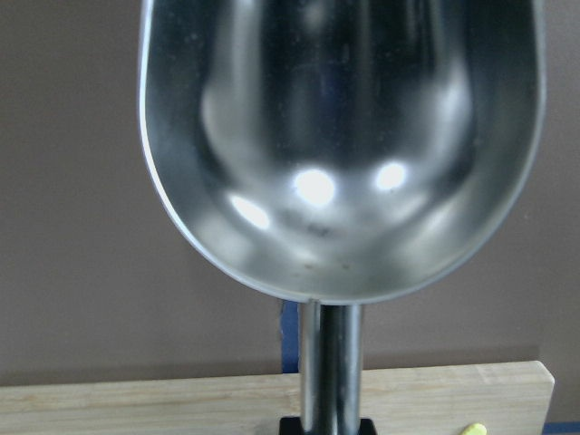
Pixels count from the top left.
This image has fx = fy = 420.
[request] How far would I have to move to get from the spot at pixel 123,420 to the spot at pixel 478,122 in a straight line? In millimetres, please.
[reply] 235 mm
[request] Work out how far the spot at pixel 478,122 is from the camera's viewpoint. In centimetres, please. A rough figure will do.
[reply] Its depth is about 13 cm.
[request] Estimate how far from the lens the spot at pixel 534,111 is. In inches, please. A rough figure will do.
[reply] I'd say 5 in.
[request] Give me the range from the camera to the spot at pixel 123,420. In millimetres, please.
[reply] Somewhere near 235 mm.
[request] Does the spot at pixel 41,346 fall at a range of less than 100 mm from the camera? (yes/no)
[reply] No
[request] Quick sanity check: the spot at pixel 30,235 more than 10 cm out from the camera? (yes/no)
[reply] Yes
